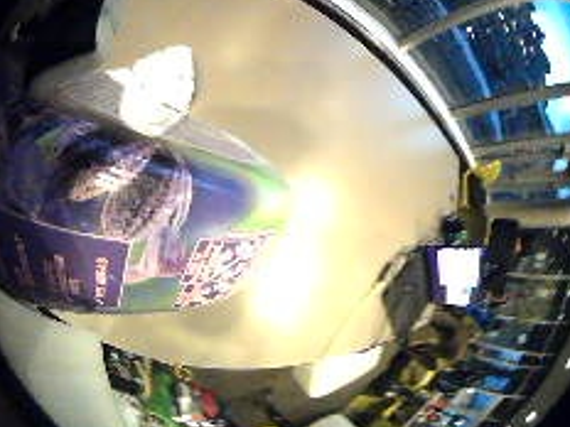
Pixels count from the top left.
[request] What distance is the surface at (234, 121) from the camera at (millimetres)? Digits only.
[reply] 290
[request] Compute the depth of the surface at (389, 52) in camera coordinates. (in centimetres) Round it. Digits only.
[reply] 103
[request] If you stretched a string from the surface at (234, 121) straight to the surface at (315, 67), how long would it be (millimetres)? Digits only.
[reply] 244
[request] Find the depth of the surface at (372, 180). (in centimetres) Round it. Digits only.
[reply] 44
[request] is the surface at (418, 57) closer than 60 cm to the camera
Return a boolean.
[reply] False
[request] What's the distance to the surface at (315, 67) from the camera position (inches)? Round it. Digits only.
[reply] 13
